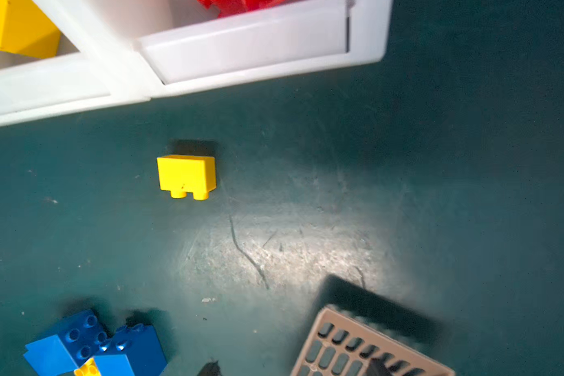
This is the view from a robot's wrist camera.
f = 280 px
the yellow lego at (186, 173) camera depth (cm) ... 17
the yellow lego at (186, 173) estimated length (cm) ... 3
